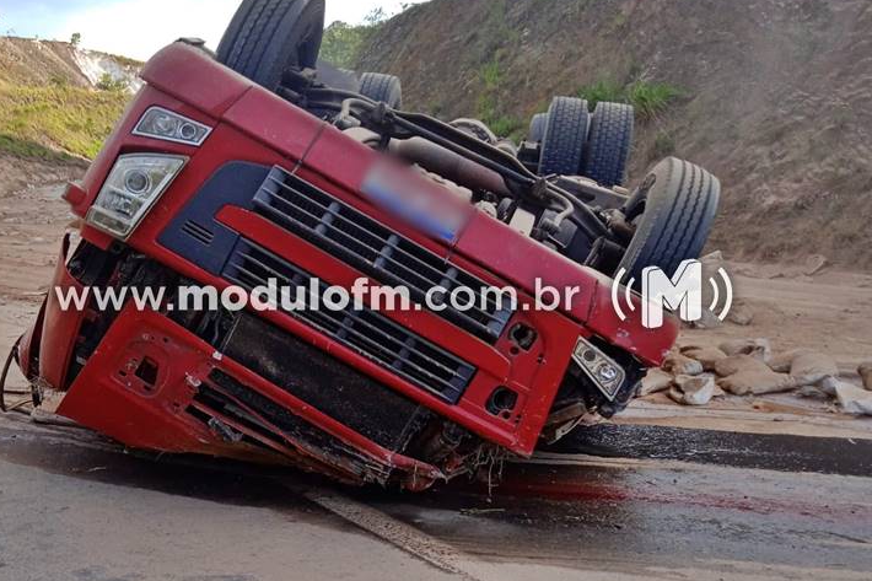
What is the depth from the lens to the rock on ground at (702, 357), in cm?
702.7
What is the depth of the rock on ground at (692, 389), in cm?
621.1
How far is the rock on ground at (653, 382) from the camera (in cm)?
641.4
